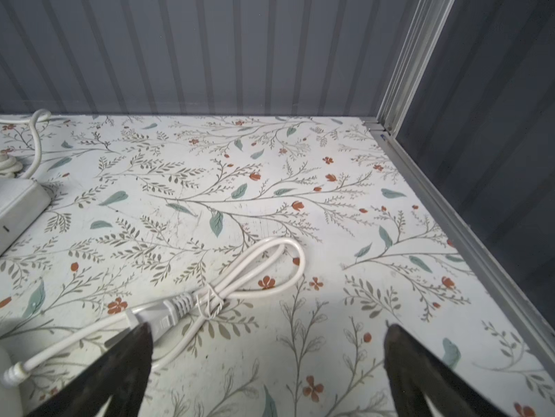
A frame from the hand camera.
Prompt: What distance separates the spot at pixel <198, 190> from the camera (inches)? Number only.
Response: 11.6

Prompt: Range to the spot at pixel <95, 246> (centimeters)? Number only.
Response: 22.9

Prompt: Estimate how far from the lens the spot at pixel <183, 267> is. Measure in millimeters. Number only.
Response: 222

